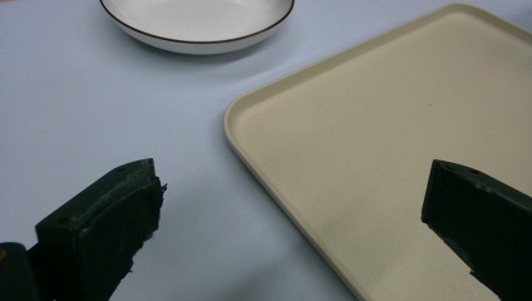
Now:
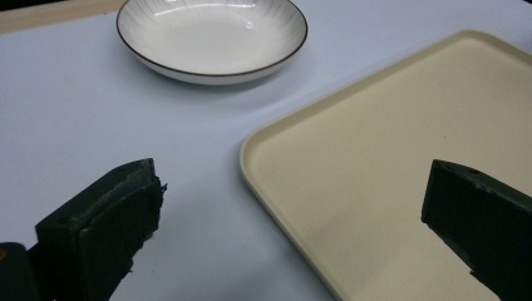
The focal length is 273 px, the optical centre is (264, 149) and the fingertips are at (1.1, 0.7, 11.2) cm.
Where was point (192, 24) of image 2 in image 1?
out of view
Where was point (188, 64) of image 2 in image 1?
[173, 32]
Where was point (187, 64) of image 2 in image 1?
[172, 32]
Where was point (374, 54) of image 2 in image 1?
[362, 26]
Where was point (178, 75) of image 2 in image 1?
[164, 44]
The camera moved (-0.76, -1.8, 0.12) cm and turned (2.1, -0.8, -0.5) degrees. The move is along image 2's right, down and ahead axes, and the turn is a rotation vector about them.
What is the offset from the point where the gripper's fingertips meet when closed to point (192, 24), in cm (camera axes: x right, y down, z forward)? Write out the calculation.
In image 1: out of view, so can't triangulate
Depth: about 30.0 cm
Right of the camera: about -8.0 cm
Down from the camera: about -13.9 cm
From the fingertips = (right, down, depth) - fingertips = (-8.0, -13.9, 30.0) - (1.1, 0.7, 11.2) = (-9.1, -14.6, 18.8) cm
Between the fingers? no
